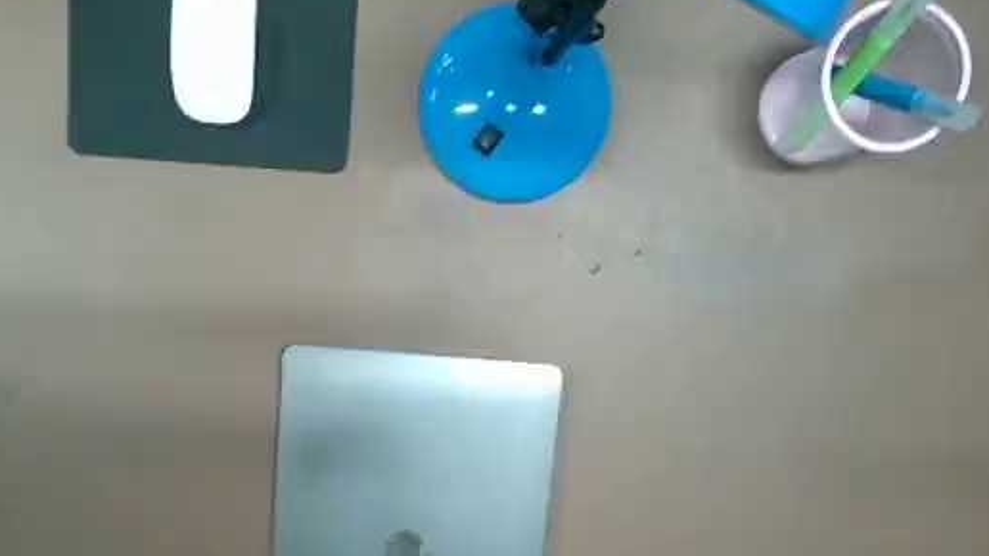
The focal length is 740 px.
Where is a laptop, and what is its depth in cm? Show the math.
Location: (413, 461)
Edges: (274, 526), (543, 546)
Span in pixels = √((543 - 274)² + (546 - 526)²) = 270 px
Actual span ≈ 21.3 cm
Depth = focal length · actual span / span in pixels = 740 · 21.3 / 270 = 58.4 cm
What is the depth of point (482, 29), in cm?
52.1
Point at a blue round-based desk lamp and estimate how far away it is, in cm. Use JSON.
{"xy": [516, 87], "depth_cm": 52.8}
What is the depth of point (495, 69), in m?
0.526
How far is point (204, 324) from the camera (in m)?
0.563
